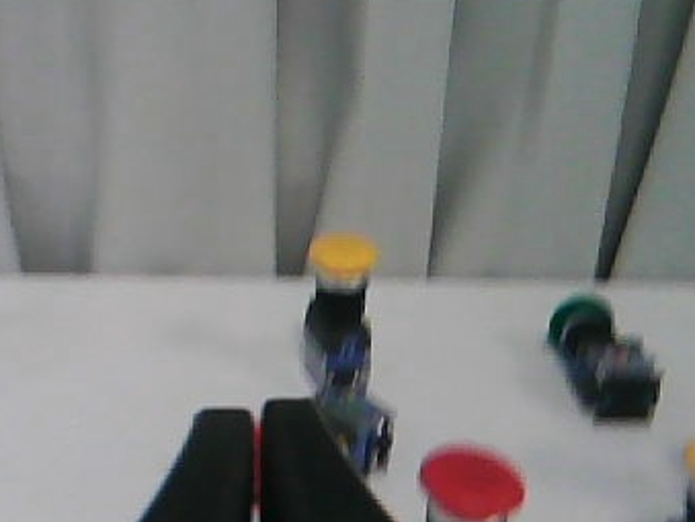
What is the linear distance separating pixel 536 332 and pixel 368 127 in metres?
0.17

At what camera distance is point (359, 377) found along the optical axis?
553 mm

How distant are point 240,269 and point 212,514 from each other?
1.936 feet

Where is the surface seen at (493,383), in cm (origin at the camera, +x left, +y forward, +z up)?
(-8.2, 58.1, -7.0)

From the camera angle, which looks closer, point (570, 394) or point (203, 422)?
point (203, 422)

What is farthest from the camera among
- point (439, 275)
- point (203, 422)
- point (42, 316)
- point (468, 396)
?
point (439, 275)

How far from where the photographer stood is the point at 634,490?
50.2 cm

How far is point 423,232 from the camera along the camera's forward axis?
68.2 centimetres

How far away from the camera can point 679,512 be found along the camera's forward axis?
0.49m

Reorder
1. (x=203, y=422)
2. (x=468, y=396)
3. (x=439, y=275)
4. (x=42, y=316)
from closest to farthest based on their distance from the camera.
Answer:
(x=203, y=422), (x=468, y=396), (x=42, y=316), (x=439, y=275)

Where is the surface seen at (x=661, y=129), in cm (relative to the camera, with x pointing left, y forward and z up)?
(-20.2, 66.4, 8.5)

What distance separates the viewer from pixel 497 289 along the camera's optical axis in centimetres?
69.5

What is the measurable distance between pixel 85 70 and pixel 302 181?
158 mm

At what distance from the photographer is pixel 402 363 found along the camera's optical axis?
595mm

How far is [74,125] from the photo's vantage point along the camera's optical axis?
0.63m

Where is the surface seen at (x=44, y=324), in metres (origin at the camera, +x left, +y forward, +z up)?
(0.184, 0.602, -0.039)

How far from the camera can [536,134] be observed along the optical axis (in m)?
0.65

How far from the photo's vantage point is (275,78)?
62.1 centimetres

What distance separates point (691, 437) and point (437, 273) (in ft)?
0.71

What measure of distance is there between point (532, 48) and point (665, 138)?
0.367ft

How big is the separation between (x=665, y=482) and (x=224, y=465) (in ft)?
1.47

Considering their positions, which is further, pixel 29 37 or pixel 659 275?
pixel 659 275
